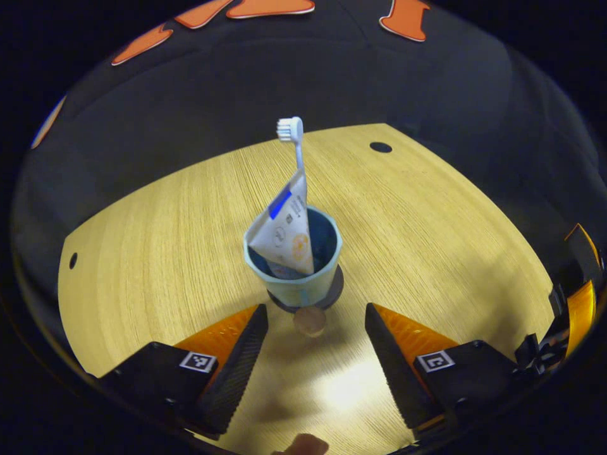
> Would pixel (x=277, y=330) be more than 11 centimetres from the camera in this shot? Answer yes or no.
yes
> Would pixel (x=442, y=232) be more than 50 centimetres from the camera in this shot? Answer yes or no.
no
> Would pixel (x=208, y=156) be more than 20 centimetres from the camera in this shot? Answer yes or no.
yes
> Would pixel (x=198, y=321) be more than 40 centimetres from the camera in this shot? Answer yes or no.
no
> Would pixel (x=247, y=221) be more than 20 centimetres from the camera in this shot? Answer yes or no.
yes
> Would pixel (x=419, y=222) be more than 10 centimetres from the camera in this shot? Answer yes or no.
yes
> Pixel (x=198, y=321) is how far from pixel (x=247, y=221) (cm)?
approx. 16.8 centimetres
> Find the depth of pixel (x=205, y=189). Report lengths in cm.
approx. 33.6 centimetres
